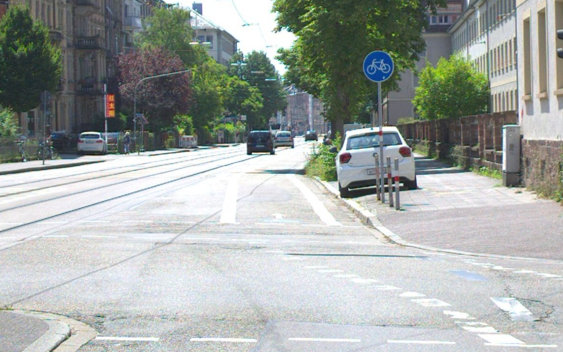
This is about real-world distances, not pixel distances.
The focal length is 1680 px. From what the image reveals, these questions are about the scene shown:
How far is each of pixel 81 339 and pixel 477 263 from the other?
26.9 feet

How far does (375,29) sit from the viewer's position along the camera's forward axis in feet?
176

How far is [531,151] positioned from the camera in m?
35.3

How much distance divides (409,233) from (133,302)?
36.4 feet

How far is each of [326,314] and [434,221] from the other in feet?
44.5

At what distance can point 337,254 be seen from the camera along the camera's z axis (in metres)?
20.8

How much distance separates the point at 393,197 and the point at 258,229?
875cm

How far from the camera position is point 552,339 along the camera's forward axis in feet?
41.0

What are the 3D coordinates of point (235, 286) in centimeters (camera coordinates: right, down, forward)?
(-44, 104, 1595)

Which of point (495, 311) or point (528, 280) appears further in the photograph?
point (528, 280)

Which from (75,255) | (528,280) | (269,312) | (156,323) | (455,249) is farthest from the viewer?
(455,249)

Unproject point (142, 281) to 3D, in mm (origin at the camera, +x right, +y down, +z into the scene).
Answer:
(-1374, 1035, 16706)

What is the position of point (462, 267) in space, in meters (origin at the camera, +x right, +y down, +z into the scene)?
(1.99, 1.00, 18.42)

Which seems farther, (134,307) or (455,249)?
(455,249)

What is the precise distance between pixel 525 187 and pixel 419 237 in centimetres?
1107

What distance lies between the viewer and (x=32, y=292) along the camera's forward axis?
15.3 meters

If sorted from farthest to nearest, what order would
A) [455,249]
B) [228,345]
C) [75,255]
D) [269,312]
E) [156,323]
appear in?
[455,249], [75,255], [269,312], [156,323], [228,345]

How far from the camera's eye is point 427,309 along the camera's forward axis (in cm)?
1397

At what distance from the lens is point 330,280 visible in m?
16.8

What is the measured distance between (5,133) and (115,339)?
66.0 m

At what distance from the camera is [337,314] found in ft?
45.4

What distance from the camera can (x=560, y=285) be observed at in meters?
16.2
